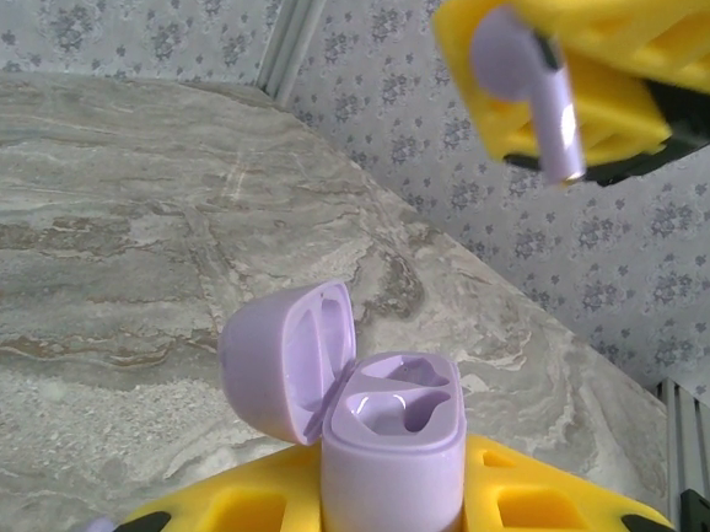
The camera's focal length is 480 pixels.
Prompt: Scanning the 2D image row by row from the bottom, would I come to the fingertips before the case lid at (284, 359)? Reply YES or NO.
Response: YES

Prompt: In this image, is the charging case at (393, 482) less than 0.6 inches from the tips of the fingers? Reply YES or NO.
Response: NO

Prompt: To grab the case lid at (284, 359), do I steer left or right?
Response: left

